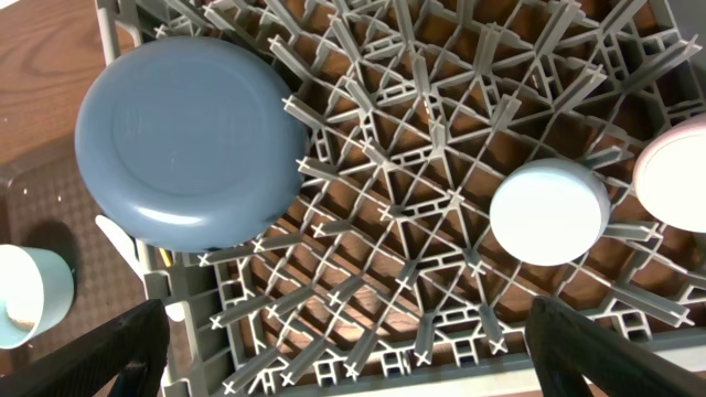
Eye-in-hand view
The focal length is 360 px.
The spot at pixel [412, 360] is at a depth of 33.5 centimeters.
The spot at pixel [650, 200] has a depth from the camera of 19.8 centimeters.
The distance from the camera to the spot at pixel [235, 99] comes out to 29.8 centimeters.
Between the spot at pixel [216, 174] and the spot at pixel [206, 299], the one that lies farther from the camera is the spot at pixel [206, 299].
The vector from the spot at pixel [650, 200] to the spot at pixel [506, 224] has a length of 7.8 centimeters.
A straight line from the spot at pixel [206, 299] to the spot at pixel [479, 216] would be 28.1 centimeters long.
The estimated depth of the spot at pixel [506, 224] from the camera is 21.0 centimeters.
The estimated depth of the spot at pixel [479, 216] from the camera is 32.5 centimeters.
